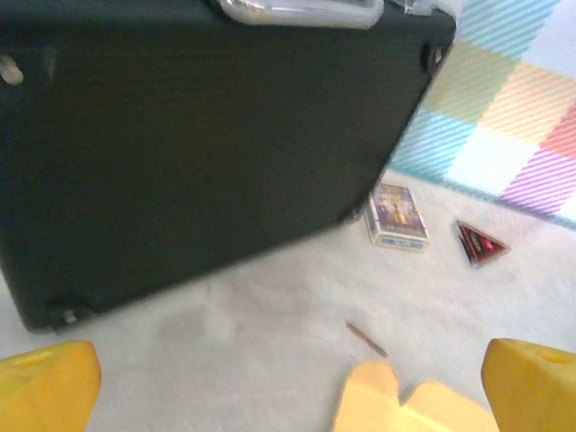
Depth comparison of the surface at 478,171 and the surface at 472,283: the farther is the surface at 478,171.
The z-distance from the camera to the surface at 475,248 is 0.426 meters.
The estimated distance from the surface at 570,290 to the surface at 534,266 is 0.043 meters.
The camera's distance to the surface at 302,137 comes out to 0.240 meters.
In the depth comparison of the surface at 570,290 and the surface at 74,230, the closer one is the surface at 74,230.
